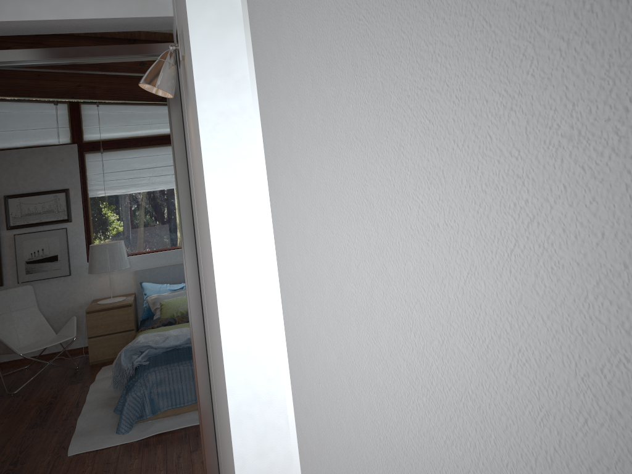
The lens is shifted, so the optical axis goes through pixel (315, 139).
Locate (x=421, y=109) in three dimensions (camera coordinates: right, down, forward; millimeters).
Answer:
(47, -13, 240)

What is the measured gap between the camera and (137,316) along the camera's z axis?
5822 millimetres

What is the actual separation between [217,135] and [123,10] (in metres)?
0.99

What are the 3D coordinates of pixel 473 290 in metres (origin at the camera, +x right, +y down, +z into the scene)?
(0.06, 0.06, 0.21)

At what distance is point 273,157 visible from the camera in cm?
56

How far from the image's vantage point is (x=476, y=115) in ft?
0.66

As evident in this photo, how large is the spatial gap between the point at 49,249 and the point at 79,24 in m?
4.21

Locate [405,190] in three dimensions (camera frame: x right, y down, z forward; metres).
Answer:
(0.04, 0.02, 0.26)

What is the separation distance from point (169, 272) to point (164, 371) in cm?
229

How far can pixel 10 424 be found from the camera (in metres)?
3.85

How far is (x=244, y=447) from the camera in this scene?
142 cm

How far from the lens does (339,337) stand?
0.39 metres

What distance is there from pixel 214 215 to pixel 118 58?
108 centimetres

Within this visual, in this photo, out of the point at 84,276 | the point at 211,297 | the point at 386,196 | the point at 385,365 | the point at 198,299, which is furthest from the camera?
the point at 84,276

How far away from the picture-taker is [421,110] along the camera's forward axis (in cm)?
24

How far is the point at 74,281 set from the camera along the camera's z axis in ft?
18.7

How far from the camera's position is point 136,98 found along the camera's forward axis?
6246 mm

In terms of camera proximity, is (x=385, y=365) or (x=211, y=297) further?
(x=211, y=297)

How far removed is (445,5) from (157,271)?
6.14 m

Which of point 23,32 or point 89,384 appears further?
point 89,384

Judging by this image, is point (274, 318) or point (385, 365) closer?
point (385, 365)

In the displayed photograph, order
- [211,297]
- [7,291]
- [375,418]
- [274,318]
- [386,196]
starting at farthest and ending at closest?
[7,291] > [211,297] > [274,318] > [375,418] > [386,196]

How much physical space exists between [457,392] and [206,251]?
1515 mm
